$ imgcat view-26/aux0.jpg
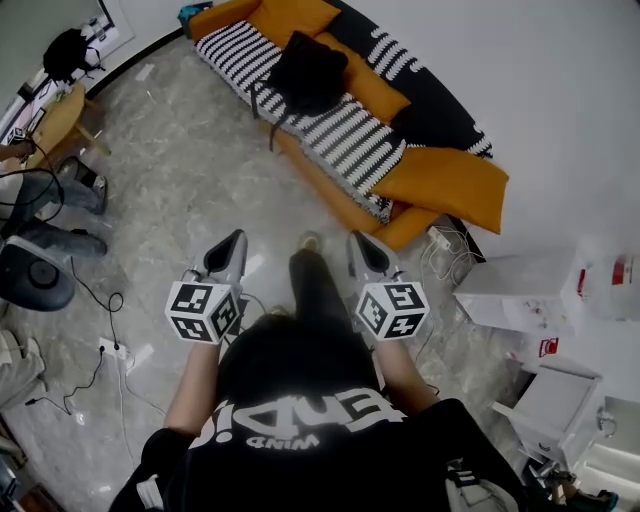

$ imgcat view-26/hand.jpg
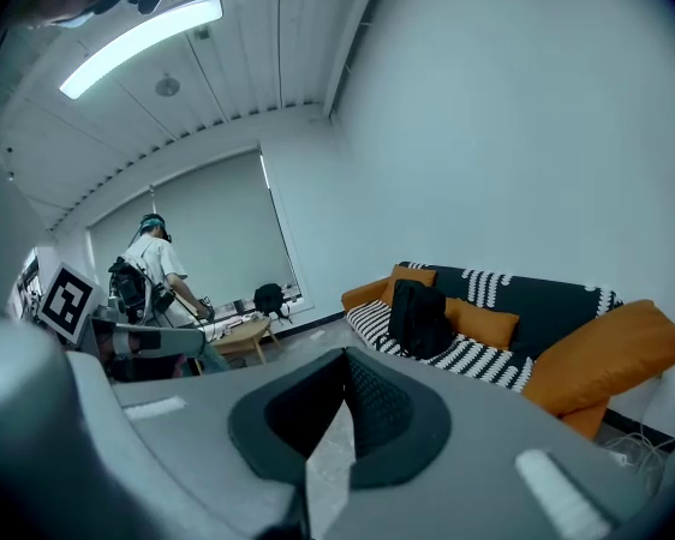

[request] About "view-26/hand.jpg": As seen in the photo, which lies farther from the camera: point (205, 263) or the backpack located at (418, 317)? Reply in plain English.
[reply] Point (205, 263) sits farther back.
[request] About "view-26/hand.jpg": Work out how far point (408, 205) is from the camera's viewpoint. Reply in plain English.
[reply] I'd say 1.40 metres.
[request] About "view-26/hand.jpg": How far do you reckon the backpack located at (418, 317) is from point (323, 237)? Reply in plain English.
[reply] My estimate is 1.77 metres.
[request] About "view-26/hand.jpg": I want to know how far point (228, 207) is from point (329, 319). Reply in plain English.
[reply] Straight line: 2.07 metres.
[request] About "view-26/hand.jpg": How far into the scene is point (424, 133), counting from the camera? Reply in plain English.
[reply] 0.98 metres or so.
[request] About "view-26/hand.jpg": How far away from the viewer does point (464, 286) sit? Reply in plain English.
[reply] It's 1.01 metres away.
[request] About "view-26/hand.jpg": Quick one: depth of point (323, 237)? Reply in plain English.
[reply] Point (323, 237) sits about 2.34 metres away.
